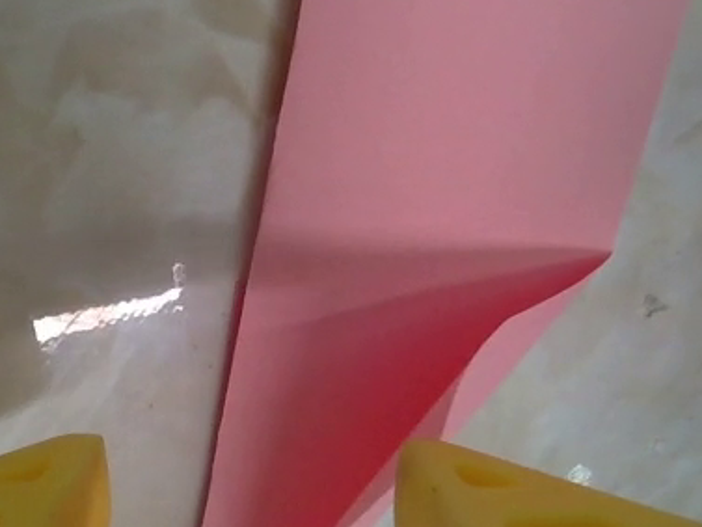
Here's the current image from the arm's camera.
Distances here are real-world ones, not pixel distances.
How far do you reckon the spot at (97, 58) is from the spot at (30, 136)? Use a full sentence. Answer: Going straight from the spot at (97, 58) to the spot at (30, 136) covers 1.3 cm.
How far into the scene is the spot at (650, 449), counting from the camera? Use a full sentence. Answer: The estimated depth of the spot at (650, 449) from the camera is 23.0 cm.
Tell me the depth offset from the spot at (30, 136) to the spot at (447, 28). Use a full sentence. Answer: With the spot at (30, 136) set to zero depth, the spot at (447, 28) sits at 3.5 cm.
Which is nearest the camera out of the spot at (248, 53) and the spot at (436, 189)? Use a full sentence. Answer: Of the spot at (248, 53) and the spot at (436, 189), the camera is closer to the spot at (248, 53).
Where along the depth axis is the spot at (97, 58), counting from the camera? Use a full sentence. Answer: The spot at (97, 58) has a depth from the camera of 8.8 cm.
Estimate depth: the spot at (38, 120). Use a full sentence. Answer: From where the picture was taken, the spot at (38, 120) is about 8.7 cm away.
